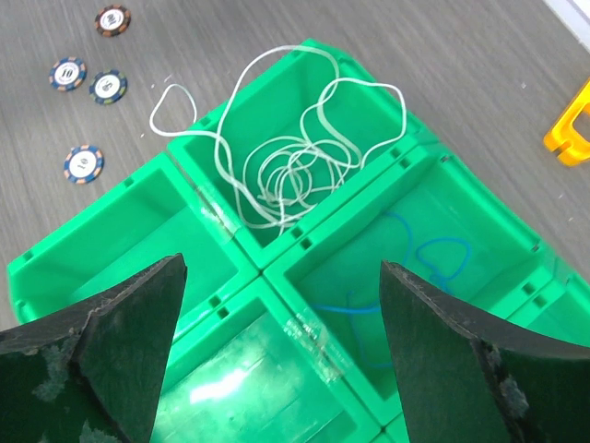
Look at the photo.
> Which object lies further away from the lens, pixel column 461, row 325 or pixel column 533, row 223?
pixel column 533, row 223
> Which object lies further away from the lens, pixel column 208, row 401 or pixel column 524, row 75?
pixel column 524, row 75
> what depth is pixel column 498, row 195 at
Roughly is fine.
0.35 m
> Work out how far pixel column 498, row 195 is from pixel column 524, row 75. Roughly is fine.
0.12 m
